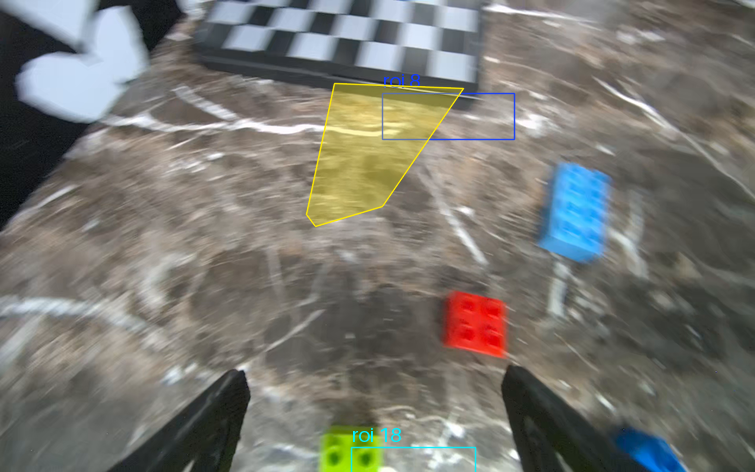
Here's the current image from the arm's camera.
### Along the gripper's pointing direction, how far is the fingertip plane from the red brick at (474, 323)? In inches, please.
2.3 inches

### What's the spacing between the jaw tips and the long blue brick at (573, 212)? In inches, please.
7.1 inches

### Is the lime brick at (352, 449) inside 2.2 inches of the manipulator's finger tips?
nope

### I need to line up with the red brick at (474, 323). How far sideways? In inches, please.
right 2.5 inches

